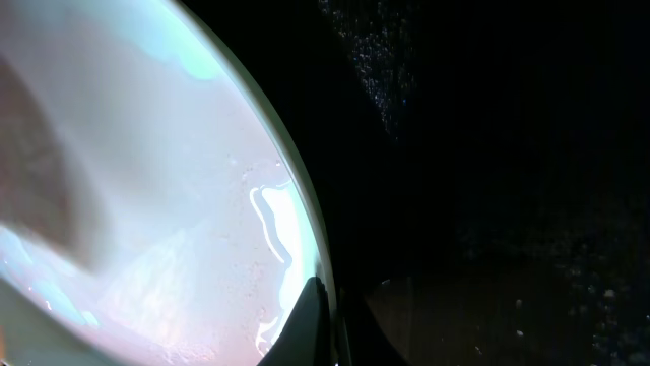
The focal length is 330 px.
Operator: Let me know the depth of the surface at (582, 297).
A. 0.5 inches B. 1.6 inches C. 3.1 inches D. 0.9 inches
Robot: C.
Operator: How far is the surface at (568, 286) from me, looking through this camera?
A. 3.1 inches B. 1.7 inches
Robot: A.
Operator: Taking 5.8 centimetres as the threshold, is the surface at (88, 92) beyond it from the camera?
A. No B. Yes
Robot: B.
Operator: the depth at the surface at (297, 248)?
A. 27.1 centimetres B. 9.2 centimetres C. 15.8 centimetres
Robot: B.
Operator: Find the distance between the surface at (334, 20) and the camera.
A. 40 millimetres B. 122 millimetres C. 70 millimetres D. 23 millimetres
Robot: C.
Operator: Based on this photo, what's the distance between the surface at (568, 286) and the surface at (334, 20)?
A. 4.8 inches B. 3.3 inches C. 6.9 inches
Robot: B.
